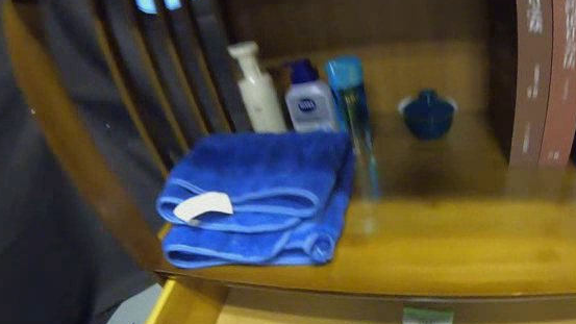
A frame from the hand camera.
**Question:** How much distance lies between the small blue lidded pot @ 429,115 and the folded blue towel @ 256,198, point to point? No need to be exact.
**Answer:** 24 cm

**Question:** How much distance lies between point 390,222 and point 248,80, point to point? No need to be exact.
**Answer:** 26 cm

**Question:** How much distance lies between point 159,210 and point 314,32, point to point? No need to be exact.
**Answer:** 35 cm

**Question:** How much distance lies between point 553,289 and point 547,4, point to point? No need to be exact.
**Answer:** 29 cm

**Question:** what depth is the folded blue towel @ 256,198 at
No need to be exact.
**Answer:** 30 cm

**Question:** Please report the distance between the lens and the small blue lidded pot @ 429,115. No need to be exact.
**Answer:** 39 cm

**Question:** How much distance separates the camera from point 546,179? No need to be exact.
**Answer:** 29 cm

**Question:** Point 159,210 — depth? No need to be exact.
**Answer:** 31 cm

